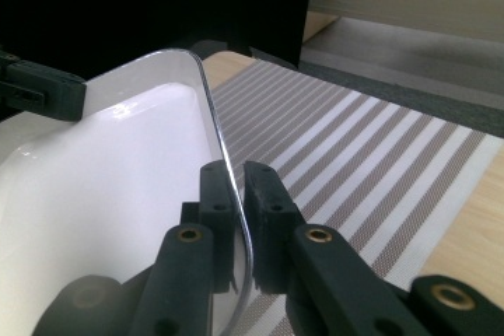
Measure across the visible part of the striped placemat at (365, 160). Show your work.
Physical span: about 29.5 cm
Opposite edges: (235, 77), (454, 216)
Span in pixels = sqrt((454 - 235)^2 + (216 - 77)^2) = 259 px
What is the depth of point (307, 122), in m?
0.344
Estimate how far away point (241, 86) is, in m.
0.417
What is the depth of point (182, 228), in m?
0.072
